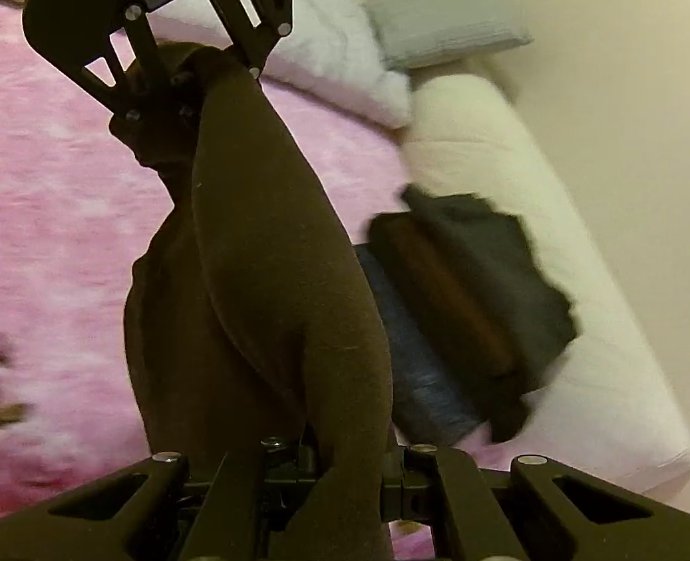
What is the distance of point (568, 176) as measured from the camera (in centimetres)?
110.9

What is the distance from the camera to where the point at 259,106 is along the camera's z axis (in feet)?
0.48

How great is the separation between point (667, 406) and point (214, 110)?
0.85 m

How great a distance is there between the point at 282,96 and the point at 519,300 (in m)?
0.76

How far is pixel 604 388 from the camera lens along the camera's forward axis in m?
0.73

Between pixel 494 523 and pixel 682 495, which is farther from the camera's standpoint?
pixel 682 495

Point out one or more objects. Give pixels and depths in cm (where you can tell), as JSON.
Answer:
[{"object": "dark brown garment", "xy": [254, 287], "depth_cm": 12.2}, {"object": "white bolster", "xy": [586, 324]}]

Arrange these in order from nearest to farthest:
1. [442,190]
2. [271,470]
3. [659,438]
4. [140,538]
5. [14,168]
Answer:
[140,538] < [271,470] < [14,168] < [659,438] < [442,190]

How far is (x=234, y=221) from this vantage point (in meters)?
0.13

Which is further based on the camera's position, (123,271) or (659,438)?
(659,438)

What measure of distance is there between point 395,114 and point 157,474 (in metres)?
1.25

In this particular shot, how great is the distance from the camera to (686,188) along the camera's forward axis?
0.85 m

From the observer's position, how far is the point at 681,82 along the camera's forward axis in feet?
2.92

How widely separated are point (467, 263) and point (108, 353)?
43.9 centimetres

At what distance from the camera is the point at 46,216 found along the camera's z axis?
53.4cm

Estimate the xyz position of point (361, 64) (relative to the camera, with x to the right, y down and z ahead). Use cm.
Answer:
(4.0, -54.2, 114.6)

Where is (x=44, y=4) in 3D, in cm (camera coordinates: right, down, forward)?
(-9.6, -9.0, 11.8)

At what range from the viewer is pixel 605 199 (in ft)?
3.32
